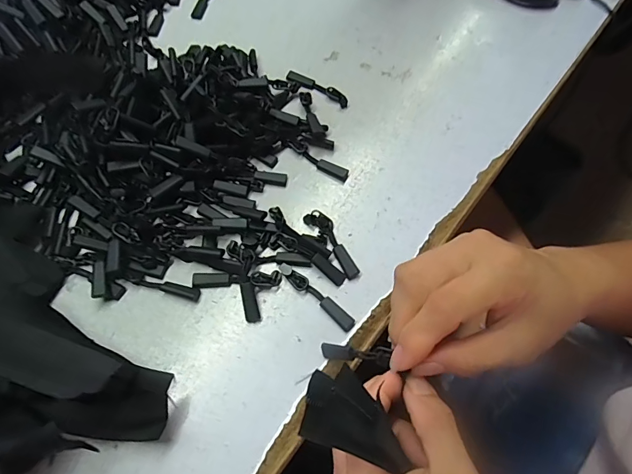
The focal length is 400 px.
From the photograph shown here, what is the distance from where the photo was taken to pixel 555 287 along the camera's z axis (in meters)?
0.19

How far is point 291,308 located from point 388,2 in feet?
0.99

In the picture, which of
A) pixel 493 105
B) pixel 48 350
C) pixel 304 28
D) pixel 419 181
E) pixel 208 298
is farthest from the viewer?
pixel 304 28

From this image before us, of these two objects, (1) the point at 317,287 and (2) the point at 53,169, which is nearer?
(1) the point at 317,287

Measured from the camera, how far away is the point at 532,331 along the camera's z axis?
7.46 inches

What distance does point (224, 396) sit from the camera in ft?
0.78

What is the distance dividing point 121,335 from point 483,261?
0.22 m

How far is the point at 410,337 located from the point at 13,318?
20.4 cm

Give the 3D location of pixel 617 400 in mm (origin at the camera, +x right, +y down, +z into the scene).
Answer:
(193, 104, 246)

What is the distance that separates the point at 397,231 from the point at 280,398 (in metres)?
0.13

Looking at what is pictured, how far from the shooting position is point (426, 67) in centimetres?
34.1

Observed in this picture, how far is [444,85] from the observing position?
0.33 metres

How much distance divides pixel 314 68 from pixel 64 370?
0.917 ft

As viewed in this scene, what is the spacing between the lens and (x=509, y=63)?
343mm

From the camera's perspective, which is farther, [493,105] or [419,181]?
[493,105]

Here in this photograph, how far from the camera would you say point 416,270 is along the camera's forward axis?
21.1 cm

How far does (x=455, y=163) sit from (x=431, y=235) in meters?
0.07

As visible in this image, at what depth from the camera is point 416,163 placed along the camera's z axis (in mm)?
301

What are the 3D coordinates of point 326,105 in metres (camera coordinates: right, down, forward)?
(0.009, -0.107, 0.325)

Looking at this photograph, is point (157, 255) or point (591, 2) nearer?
point (157, 255)

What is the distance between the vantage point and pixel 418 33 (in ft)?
1.17

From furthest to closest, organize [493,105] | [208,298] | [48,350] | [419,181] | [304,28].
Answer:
[304,28] > [493,105] > [419,181] > [208,298] > [48,350]

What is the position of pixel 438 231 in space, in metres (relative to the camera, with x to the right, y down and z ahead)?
(0.087, -0.004, 0.280)
